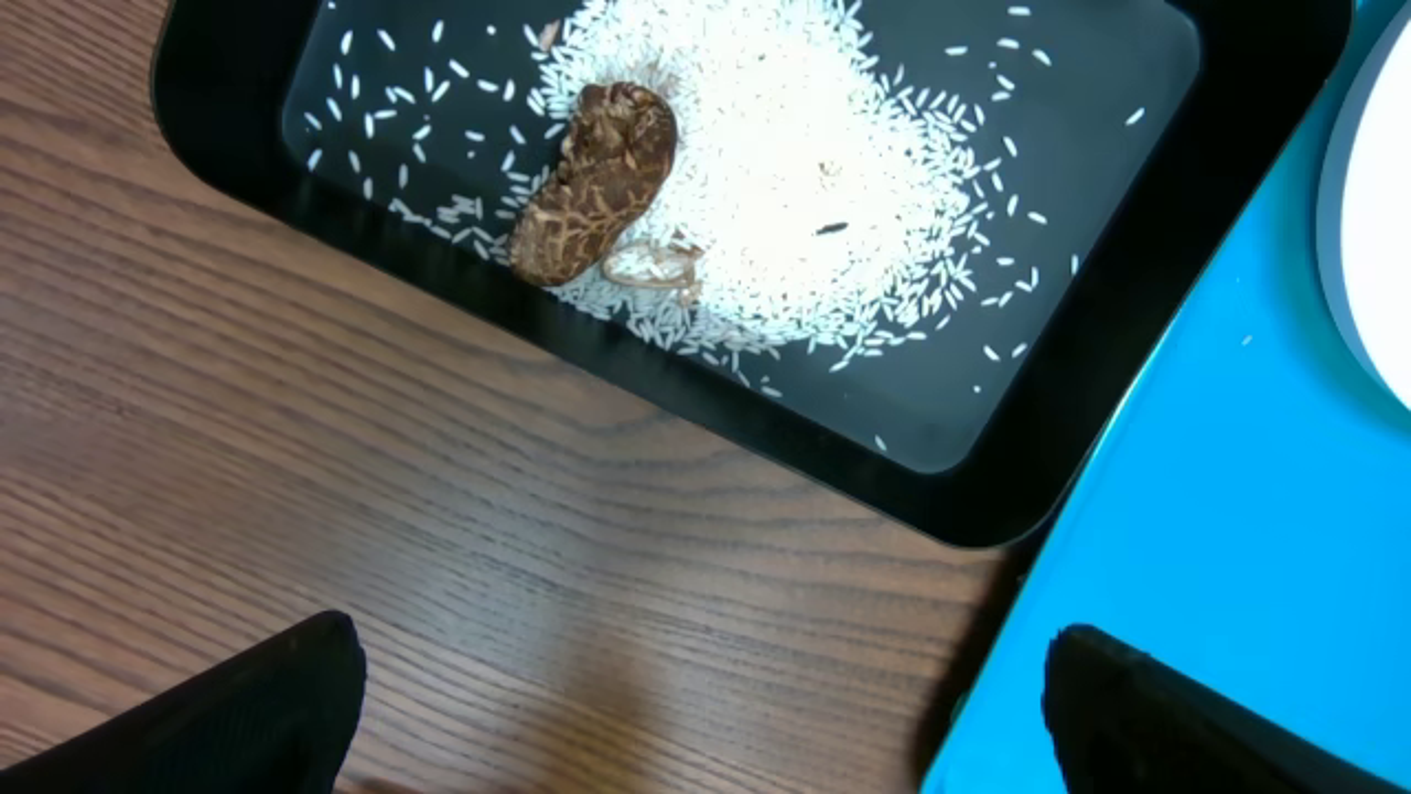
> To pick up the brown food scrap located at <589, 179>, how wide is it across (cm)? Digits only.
2.7
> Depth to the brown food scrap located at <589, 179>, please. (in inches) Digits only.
7.9
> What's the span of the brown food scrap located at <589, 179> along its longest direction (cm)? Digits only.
6.1
